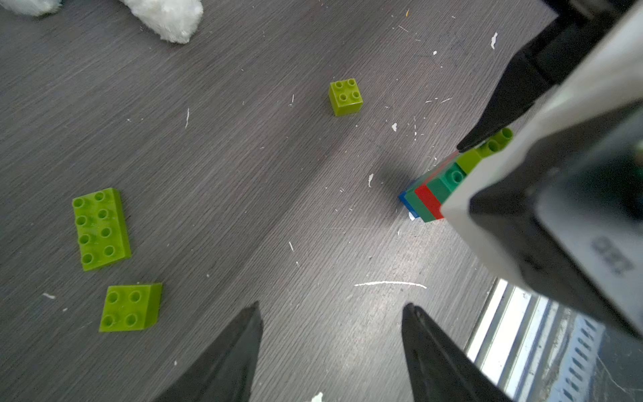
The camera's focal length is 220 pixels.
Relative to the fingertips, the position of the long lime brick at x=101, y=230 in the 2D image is higher.
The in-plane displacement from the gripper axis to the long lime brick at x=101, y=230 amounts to 19.7 cm to the left and 2.7 cm down.
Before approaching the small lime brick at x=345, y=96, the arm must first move 2.0 cm to the right and 6.5 cm up.
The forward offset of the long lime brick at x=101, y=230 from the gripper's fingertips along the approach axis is 9.8 cm.
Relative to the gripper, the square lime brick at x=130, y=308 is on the left.
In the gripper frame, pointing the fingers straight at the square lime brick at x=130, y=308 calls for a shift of 15.8 cm to the left and 7.0 cm down.
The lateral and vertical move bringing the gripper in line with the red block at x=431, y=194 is 8.4 cm to the right and 0.4 cm up.
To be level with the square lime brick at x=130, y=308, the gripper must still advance 5.9 cm.
